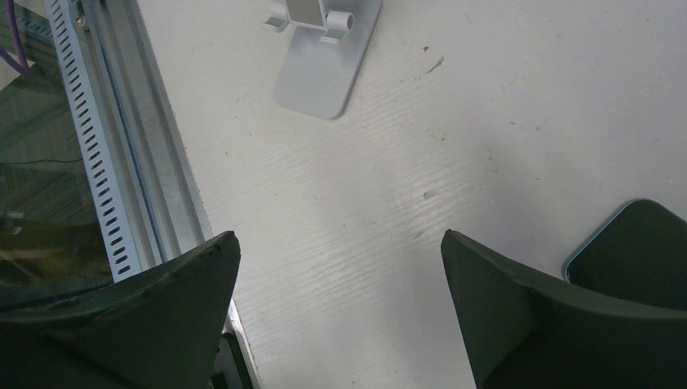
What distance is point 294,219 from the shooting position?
0.971 feet

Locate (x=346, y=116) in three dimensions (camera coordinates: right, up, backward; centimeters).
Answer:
(0.2, 6.7, -28.8)

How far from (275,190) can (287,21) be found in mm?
134

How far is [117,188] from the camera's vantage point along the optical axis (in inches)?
14.20

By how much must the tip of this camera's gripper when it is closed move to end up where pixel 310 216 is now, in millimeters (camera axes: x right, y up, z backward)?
(-26, 2, -142)

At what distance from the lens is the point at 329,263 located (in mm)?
284

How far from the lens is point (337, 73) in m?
0.292

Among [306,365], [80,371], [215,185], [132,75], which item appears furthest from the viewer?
[132,75]

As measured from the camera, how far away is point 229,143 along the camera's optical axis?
32.2 centimetres

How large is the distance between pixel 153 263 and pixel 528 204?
1.098 ft

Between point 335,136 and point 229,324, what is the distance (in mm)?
189

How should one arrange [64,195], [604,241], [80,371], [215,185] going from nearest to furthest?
[80,371], [604,241], [215,185], [64,195]

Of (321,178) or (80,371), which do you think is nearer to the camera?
(80,371)

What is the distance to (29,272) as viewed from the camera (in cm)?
72.9

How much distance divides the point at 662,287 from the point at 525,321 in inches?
7.83

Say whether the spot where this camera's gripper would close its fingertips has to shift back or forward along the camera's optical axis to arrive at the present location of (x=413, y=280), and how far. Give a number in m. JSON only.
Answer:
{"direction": "forward", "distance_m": 0.114}

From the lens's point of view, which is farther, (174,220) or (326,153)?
(174,220)

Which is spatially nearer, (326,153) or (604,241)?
(604,241)

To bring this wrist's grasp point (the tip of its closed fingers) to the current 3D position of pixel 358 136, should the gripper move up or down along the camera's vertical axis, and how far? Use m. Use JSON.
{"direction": "up", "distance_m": 0.067}

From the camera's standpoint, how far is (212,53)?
1.102ft

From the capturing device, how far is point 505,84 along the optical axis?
25.3 centimetres

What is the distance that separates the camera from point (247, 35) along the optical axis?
0.325m

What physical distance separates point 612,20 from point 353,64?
0.600ft

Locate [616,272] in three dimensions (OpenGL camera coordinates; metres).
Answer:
(0.172, -0.047, -0.219)

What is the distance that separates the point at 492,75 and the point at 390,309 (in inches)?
7.51

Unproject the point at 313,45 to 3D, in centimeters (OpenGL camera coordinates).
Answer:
(-2.7, 13.1, -30.1)

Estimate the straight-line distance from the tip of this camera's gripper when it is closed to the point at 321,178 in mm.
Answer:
147
